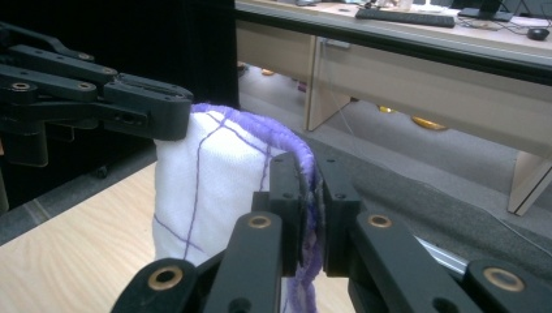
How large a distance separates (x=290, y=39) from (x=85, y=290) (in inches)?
59.80

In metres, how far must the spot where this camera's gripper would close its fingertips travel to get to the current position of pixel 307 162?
0.01

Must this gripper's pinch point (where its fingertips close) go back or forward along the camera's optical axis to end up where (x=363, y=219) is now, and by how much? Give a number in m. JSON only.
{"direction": "back", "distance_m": 0.042}

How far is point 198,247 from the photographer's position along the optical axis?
14.1 centimetres

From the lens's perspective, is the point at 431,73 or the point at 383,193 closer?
the point at 431,73

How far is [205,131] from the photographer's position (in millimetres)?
134

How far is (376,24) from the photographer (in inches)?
36.64

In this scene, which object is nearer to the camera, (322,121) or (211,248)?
(211,248)

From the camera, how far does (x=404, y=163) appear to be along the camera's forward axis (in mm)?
1588

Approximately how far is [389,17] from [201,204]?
48.68 inches

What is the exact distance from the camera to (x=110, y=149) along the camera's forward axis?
147.0 centimetres

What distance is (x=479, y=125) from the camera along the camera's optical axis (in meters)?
1.24

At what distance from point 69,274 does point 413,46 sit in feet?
3.18

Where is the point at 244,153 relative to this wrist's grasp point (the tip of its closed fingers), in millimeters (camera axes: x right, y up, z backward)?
(-22, 10, -12)

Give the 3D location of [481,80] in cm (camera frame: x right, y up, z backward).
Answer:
(85.0, 31.8, -115.4)

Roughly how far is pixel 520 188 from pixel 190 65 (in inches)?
64.48

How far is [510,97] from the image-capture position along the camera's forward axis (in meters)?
1.12

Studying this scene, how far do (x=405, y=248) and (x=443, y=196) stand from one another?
1.57 m

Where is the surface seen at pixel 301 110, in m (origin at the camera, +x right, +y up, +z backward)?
(0.188, 0.334, -2.005)

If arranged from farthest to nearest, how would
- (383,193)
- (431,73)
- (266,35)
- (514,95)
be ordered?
(266,35), (383,193), (431,73), (514,95)

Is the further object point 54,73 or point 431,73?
point 431,73

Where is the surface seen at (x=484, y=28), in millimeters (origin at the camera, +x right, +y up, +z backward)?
(891, 548, -1188)

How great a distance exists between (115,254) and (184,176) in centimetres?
40.3

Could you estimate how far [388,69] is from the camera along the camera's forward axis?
137.5 centimetres

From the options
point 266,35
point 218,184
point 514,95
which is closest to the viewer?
point 218,184

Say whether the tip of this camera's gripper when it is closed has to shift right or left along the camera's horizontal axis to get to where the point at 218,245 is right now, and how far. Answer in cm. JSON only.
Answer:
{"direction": "left", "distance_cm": 3.6}

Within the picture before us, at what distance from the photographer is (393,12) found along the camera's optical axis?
1.15 meters
